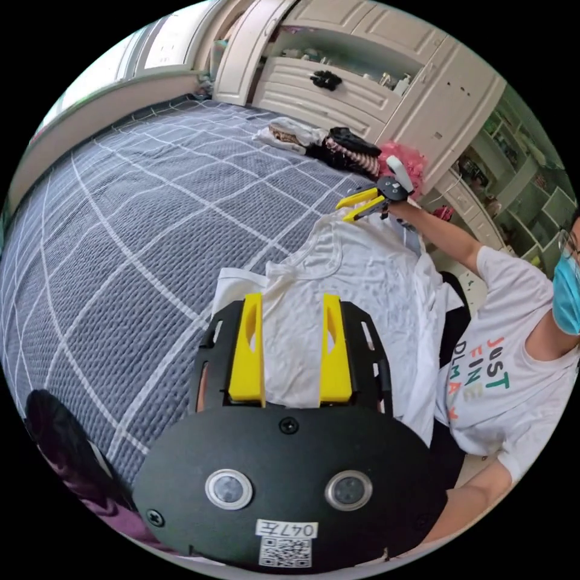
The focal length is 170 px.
How far are the surface at (249,227) and the surface at (393,315) from each other?
=> 0.368 m
How far are the surface at (275,381) and the surface at (264,145) from each other?
=> 0.853 m
How far are the surface at (139,275) and the surface at (225,343) from each other?
=> 0.255 m
Depth of the surface at (225,343) from the viewer?
=> 0.081 m
Would you say the surface at (284,281) or the surface at (393,315) is farther from the camera?
=> the surface at (393,315)
